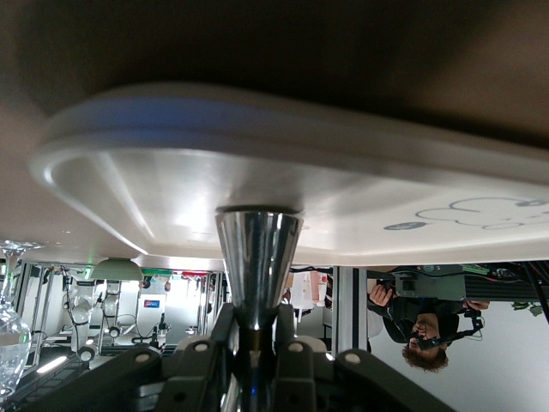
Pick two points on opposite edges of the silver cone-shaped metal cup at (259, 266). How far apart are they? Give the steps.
True size ≈ 4.8 cm
Opposite edges: (259, 211), (259, 330)
Size in the image = 330 − 211 = 119 px
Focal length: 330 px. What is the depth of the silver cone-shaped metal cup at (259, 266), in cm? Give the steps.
Depth = focal length × true size ÷ size in the image = 330 × 4.8 ÷ 119 = 13.3 cm
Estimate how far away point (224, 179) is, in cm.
10.0
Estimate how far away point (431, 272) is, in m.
0.463
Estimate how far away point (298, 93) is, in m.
0.063
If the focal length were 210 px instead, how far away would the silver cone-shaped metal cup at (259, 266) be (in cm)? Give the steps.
Depth = focal length × true size ÷ size in the image = 210 × 4.8 ÷ 119 = 8.5 cm
